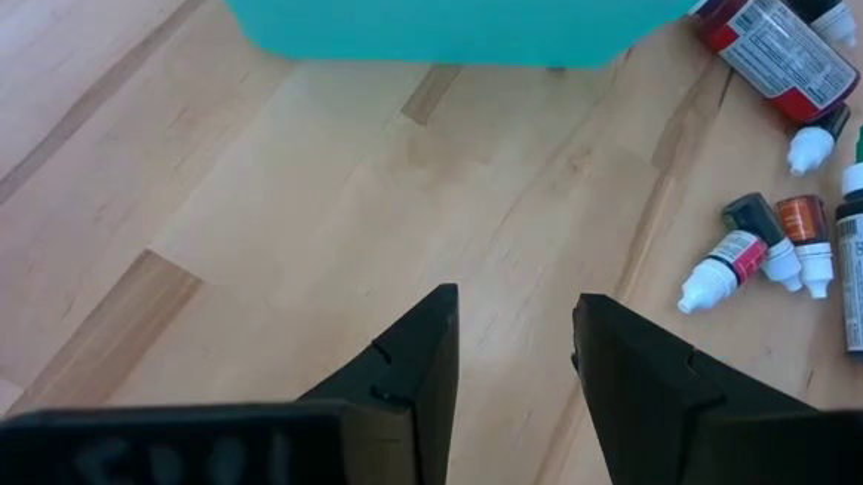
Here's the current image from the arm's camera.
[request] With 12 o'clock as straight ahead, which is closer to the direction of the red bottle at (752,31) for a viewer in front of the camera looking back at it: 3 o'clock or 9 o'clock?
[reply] 9 o'clock
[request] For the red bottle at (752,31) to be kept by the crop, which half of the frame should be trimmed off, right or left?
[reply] Left
